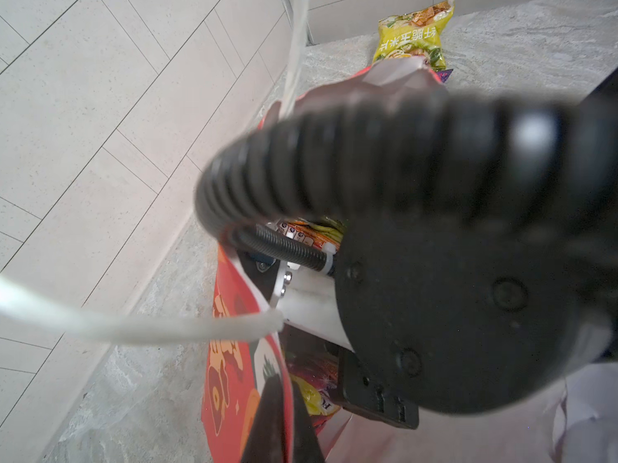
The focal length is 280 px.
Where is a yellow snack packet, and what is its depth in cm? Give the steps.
Pixel: (410, 33)
Edges: (378, 26), (439, 34)
Apparent size = √((439 − 378)² + (34 − 26)²) = 62 px
True size ≈ 11.6 cm
Depth = focal length × true size / apparent size = 280 × 11.6 / 62 = 52.4 cm
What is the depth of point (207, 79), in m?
0.591
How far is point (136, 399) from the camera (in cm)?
41.4
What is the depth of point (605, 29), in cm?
37.7
